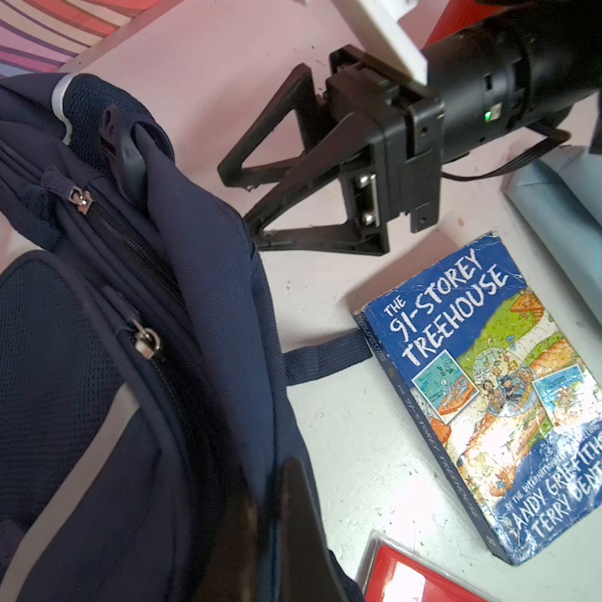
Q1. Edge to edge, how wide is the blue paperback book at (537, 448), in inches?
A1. About 5.2 inches

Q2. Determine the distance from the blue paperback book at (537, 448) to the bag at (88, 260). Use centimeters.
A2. About 32.0 centimeters

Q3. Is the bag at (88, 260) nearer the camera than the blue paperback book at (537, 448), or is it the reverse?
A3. The bag

